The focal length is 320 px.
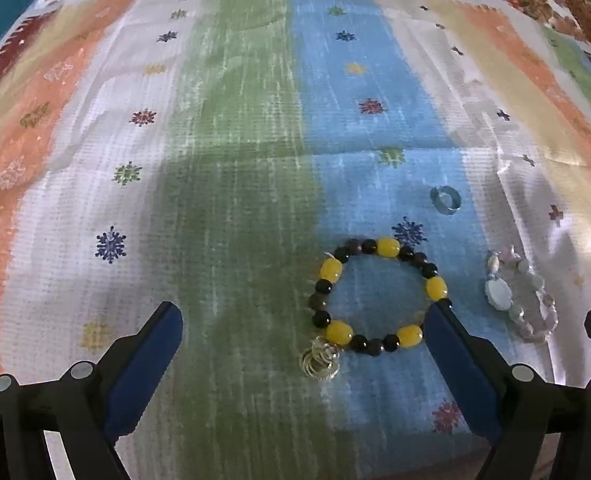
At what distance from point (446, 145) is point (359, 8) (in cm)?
24.2

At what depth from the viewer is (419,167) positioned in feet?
0.711

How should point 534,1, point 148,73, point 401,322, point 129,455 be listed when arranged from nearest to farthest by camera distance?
point 129,455 < point 401,322 < point 148,73 < point 534,1

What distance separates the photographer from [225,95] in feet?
0.786

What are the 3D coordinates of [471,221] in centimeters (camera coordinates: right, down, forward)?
(12.2, -1.2, 20.0)

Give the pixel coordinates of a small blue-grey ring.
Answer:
(445,199)

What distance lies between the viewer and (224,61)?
0.259 meters

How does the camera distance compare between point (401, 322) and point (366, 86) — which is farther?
point (366, 86)

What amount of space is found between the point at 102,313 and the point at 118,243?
0.045 m

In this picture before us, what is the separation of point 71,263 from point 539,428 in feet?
0.753

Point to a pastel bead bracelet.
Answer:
(520, 296)

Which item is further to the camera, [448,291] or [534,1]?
[534,1]

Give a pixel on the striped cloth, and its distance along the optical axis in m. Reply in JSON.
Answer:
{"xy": [245, 110], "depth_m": 0.233}

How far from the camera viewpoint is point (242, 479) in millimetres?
124

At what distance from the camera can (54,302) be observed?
0.154 meters

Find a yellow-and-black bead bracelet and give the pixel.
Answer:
(378, 296)

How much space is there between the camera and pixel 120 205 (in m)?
0.189

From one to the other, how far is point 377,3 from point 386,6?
0.043 ft

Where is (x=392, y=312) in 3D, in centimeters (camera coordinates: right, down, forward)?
(5.5, 4.2, 17.5)

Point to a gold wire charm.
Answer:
(321, 361)

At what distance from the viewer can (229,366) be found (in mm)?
154

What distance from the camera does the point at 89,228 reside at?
179 mm
